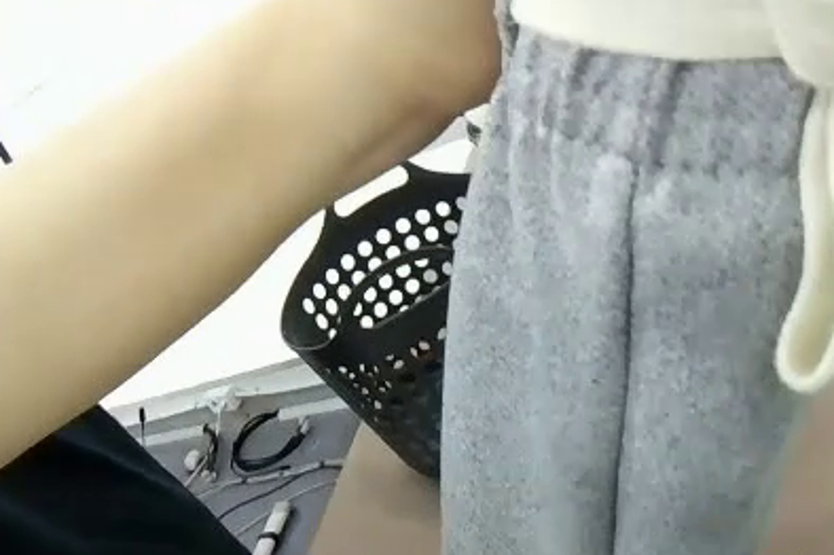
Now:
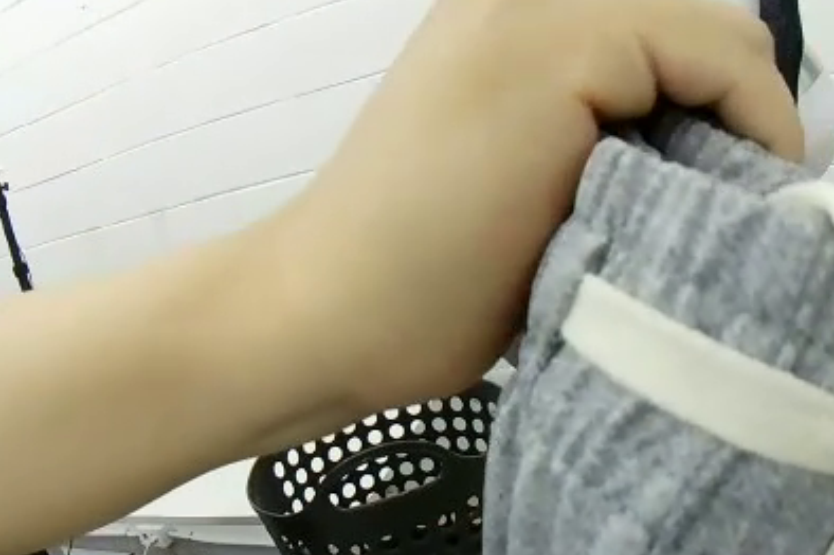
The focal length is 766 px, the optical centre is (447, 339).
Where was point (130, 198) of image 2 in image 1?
[115, 86]
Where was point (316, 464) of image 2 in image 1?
[343, 292]
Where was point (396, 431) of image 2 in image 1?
[412, 242]
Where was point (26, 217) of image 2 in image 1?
[20, 135]
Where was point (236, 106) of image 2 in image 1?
out of view
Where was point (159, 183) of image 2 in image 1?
[140, 64]
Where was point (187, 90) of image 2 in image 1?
out of view
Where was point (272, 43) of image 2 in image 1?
out of view
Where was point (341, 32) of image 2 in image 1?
out of view
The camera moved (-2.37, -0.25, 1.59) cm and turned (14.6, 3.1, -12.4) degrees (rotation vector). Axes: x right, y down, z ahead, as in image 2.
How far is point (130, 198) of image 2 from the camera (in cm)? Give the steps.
Same point in image 1: (115, 86)
Lens distortion: too large to triangulate
Estimated depth ≈ 191.6 cm
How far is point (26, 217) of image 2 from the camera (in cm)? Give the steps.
Same point in image 1: (20, 135)
Lens distortion: too large to triangulate
Estimated depth ≈ 203.0 cm
